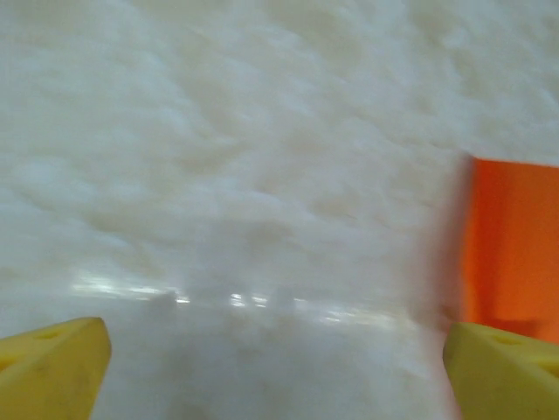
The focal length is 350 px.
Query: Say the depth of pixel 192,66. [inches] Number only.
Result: 8.6
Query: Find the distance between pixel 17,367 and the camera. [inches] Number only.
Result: 2.6
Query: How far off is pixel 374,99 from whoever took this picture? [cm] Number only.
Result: 23.7
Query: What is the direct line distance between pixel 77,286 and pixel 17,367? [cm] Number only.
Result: 12.9
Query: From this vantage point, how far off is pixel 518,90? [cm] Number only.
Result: 26.1
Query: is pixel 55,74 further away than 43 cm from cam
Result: Nope.
